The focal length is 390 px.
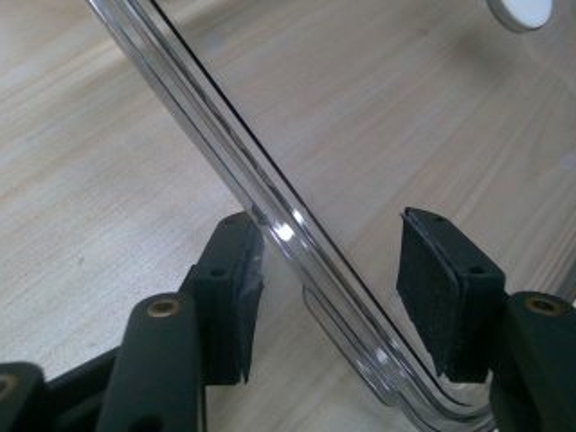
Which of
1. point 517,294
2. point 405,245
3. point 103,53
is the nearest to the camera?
point 517,294

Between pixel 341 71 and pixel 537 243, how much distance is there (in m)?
0.109

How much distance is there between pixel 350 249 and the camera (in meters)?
0.139

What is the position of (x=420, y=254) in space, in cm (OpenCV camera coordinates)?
(3.0, 0.9, 8.7)

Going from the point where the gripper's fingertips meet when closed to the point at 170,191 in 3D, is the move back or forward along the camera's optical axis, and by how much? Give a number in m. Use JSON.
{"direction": "forward", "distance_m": 0.020}

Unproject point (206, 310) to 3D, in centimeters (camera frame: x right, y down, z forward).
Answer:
(-1.5, 1.7, 7.1)

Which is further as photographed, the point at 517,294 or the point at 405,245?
the point at 405,245

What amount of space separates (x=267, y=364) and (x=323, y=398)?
2.0 centimetres

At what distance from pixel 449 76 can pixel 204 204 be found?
130 mm

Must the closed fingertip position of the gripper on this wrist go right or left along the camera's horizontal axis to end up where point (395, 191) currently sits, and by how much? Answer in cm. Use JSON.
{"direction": "right", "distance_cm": 3.1}

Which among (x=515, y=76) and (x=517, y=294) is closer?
(x=517, y=294)

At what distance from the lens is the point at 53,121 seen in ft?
0.436

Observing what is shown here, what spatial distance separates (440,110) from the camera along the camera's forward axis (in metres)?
0.173

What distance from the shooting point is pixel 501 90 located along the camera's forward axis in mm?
186

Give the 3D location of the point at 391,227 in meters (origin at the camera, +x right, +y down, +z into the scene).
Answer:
(0.039, 0.004, 0.147)

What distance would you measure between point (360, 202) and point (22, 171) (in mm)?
115

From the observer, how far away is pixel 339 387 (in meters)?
0.122

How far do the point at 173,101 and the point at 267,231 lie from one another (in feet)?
0.192

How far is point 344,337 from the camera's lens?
0.367 ft

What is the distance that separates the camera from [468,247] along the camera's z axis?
8.0 cm

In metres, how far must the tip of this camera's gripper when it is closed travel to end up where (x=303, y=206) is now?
0.031

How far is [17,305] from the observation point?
4.40 inches

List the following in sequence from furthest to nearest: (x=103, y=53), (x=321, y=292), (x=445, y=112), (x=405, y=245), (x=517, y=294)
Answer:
(x=445, y=112) → (x=103, y=53) → (x=321, y=292) → (x=405, y=245) → (x=517, y=294)

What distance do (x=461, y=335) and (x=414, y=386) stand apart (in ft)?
0.133

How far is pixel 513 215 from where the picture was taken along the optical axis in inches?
6.34

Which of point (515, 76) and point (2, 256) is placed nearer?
point (2, 256)

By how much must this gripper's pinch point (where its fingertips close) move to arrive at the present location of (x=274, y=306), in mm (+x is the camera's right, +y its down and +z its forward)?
(-16, 22, 13)
